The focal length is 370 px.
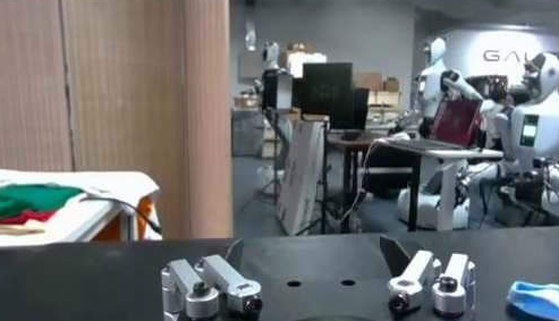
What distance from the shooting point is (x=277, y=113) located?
3485mm

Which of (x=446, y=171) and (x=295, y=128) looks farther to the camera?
(x=295, y=128)

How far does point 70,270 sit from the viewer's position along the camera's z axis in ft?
1.65

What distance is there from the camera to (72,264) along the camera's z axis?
0.52 meters

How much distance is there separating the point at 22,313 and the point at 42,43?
1.51 m

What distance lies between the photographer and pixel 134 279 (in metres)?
0.48

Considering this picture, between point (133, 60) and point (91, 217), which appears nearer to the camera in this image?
point (91, 217)

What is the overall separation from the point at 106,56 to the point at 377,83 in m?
6.25

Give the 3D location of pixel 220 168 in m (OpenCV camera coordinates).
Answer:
(-0.244, 0.033, 1.579)

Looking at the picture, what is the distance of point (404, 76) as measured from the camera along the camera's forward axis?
706.3 centimetres

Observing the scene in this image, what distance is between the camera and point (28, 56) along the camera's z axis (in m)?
1.61

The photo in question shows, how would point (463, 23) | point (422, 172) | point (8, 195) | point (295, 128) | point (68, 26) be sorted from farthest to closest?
point (463, 23), point (422, 172), point (295, 128), point (68, 26), point (8, 195)

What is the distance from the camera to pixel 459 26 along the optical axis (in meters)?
6.66

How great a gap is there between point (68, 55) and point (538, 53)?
7.146 ft

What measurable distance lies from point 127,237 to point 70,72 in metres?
0.85

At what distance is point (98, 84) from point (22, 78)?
12.99 inches

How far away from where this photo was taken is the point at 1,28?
1.64m

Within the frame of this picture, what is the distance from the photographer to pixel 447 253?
0.55m

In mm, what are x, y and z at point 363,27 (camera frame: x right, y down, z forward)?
(1620, -2544, 7043)

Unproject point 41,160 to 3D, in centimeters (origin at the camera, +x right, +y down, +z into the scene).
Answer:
(-105.7, 0.0, 170.3)

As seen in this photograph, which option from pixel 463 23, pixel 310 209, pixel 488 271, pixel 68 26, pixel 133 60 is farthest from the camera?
pixel 463 23

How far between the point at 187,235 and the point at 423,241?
1630 millimetres

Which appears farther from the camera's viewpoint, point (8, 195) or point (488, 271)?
point (8, 195)
